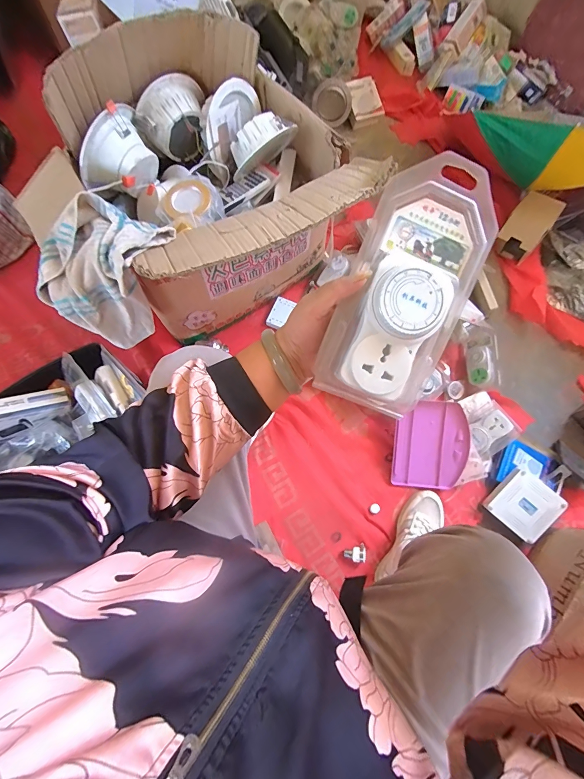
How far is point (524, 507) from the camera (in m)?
0.77
